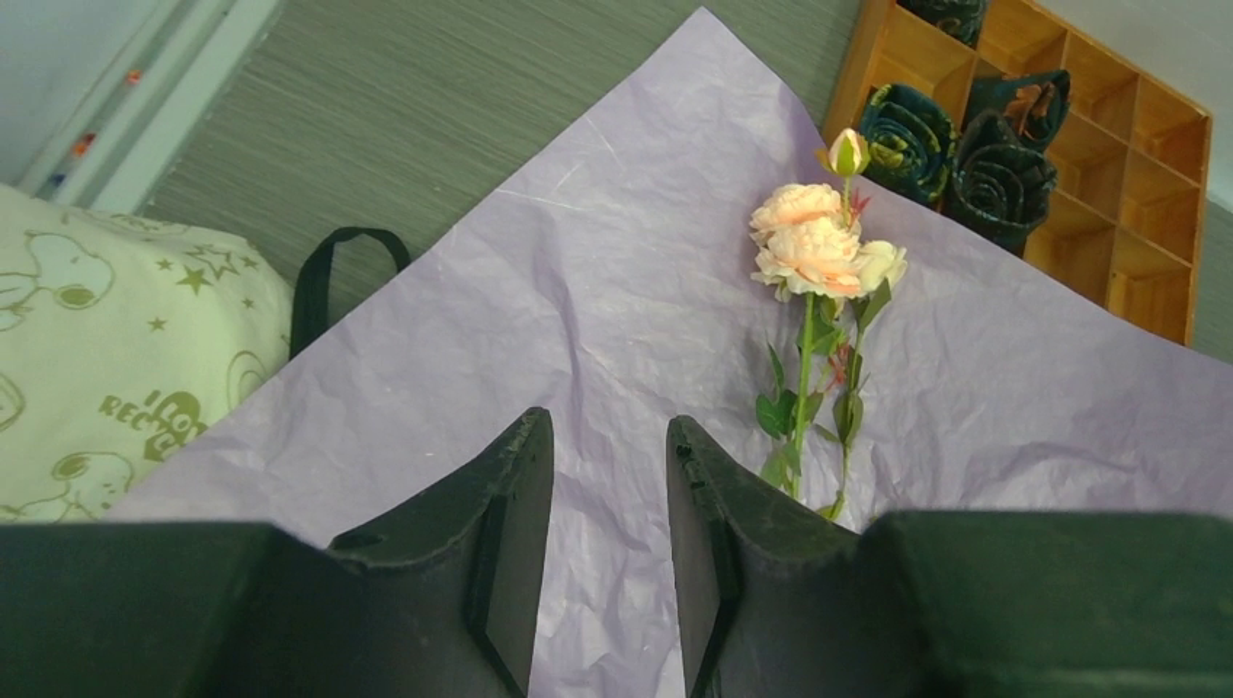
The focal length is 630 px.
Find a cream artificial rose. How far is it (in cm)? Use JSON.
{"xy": [798, 204], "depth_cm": 42.6}
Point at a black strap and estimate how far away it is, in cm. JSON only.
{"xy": [310, 306], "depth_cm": 34.2}
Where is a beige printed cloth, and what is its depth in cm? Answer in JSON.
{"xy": [143, 301], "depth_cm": 27.8}
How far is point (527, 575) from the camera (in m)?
0.11
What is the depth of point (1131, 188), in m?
0.56
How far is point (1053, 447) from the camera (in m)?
0.40
